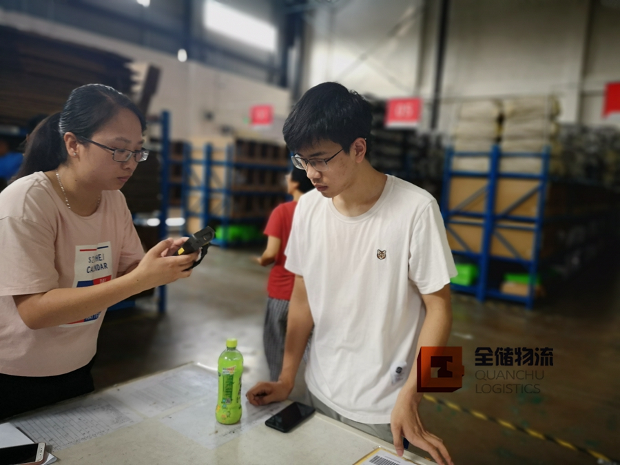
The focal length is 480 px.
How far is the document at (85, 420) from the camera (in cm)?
122.9
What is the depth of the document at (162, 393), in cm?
147.8
